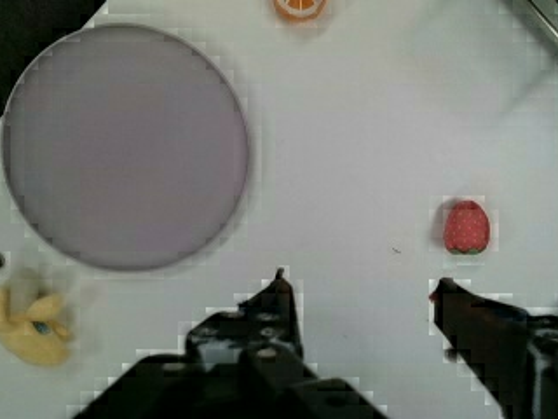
Prompt: Let me know the depth of the spot at pixel (443,54).
Response: 56.7 cm

Prompt: Locate a lilac plate and estimate the distance from the camera (centimetres).
Response: (124,145), 52.0 cm

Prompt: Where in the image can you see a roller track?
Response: not found

Prompt: Looking at this photo, what's the depth of the spot at pixel (377,236)?
Response: 55.7 cm

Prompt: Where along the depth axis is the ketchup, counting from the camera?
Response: no ketchup in this image

Prompt: Let me know the depth of the red strawberry.
Response: 54.5 cm

